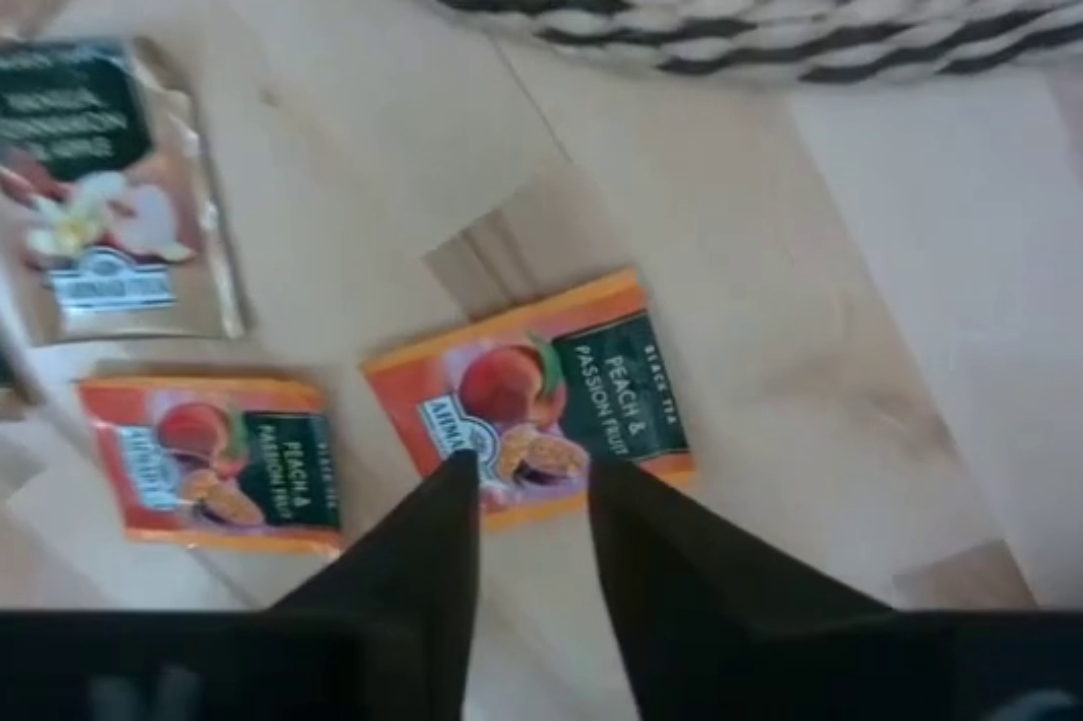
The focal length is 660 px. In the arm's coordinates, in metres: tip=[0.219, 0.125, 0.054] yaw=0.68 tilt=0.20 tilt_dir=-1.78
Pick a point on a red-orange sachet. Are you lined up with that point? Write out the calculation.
Red-orange sachet: at (529, 405)
Where the gripper would land: (556, 311)
Gap right in the image ≈ -0.006 m
Gap up in the image ≈ -0.028 m
Image right, in the arm's axes = (cos(yaw), sin(yaw)) = (cos(0.68), sin(0.68)) = (0.778, 0.629)
Image up, in the arm's axes = (-sin(yaw), cos(yaw)) = (-0.629, 0.778)
Move = gap right × image right + gap up × image up = -0.006 × (0.778, 0.629) + (-0.028) × (-0.629, 0.778) = (0.013, -0.026) m
Target = tip + move = (0.219, 0.125) + (0.013, -0.026) = (0.232, 0.099) m
Length of the move = √(0.013² + (-0.026)²) = 0.029 m
Lined up (within 0.02 m)? 0.029 ≥ 0.02, so no
